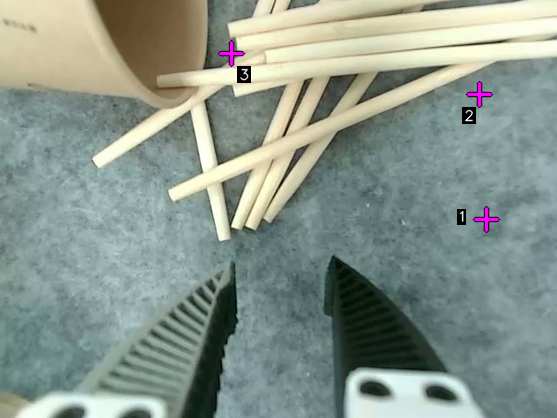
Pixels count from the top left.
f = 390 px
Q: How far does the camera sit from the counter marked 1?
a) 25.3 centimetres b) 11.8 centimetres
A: b
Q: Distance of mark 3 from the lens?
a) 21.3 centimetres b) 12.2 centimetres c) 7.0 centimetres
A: b
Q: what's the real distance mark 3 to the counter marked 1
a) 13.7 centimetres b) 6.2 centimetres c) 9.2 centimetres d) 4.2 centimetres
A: c
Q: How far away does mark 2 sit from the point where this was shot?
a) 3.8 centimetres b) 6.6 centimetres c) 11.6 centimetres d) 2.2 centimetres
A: c
